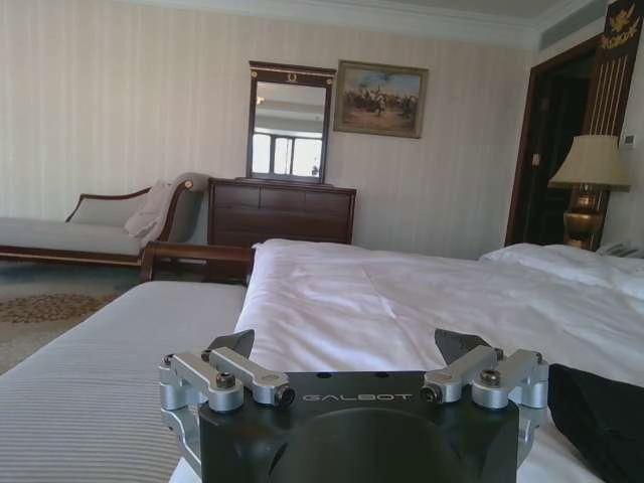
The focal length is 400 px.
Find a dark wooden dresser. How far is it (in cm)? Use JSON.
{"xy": [252, 210], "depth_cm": 311.1}
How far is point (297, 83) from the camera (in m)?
3.391
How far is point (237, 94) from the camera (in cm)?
343.3
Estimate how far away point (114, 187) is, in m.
3.470
